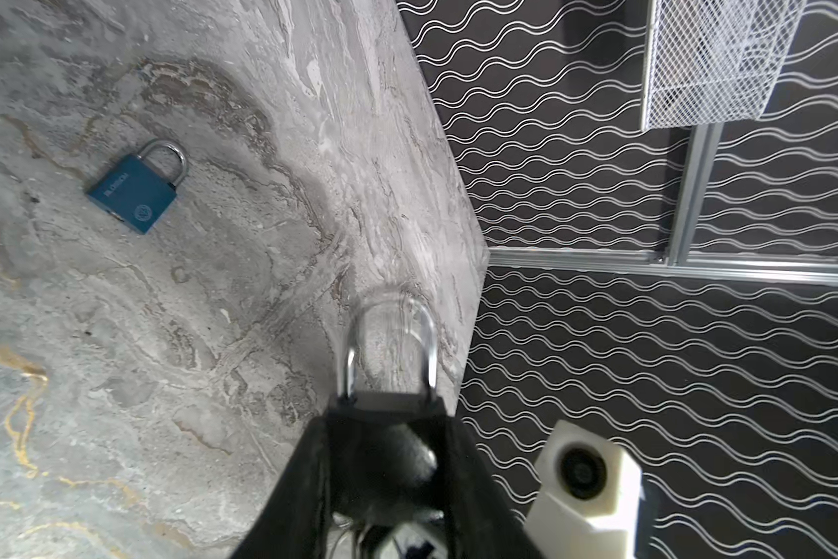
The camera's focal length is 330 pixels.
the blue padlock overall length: 63 mm
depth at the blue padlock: 215 mm
